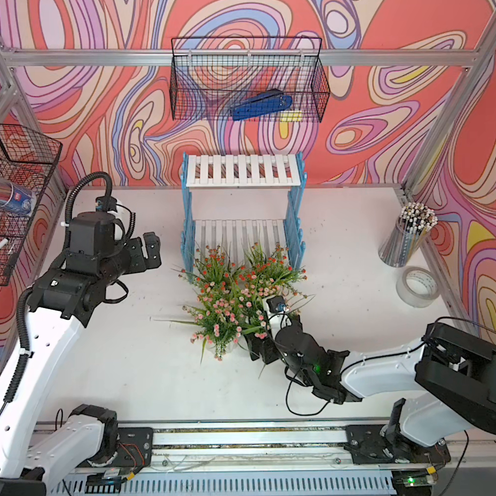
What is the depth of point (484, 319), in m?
0.926
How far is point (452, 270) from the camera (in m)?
1.061
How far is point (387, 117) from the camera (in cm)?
106.9
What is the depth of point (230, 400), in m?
0.817
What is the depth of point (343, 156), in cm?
118.4
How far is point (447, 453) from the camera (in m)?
0.735
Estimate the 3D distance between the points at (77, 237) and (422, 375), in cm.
50.3
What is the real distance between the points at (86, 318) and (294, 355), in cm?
37.5
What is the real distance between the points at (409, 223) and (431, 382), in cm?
53.9
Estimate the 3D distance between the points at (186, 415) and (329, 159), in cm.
85.8
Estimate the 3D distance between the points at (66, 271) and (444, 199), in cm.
105.7
